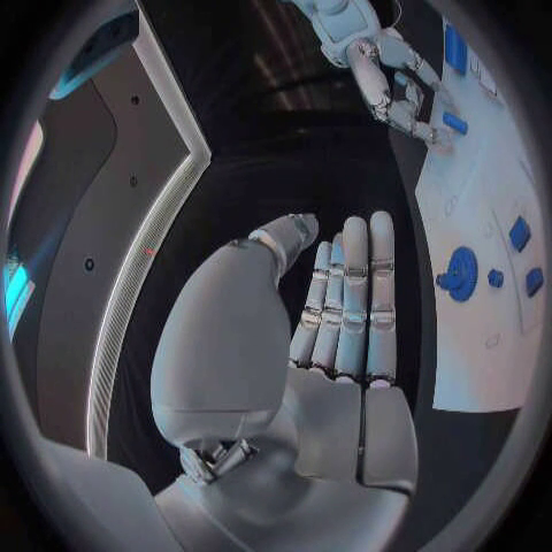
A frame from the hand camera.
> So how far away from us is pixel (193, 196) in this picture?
Roughly 131.8 centimetres from the viewpoint.
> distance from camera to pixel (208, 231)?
It's 103.2 centimetres away.
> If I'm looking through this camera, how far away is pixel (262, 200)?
97.4 centimetres from the camera.
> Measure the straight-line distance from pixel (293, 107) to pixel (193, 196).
I'd say 111.9 centimetres.
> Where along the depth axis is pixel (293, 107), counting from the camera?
Roughly 98.4 centimetres.
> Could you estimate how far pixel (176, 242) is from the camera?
Around 111.8 centimetres.
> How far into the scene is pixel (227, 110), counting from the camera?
Roughly 118.7 centimetres.
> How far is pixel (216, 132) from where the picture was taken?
It's roughly 140.9 centimetres from the lens.
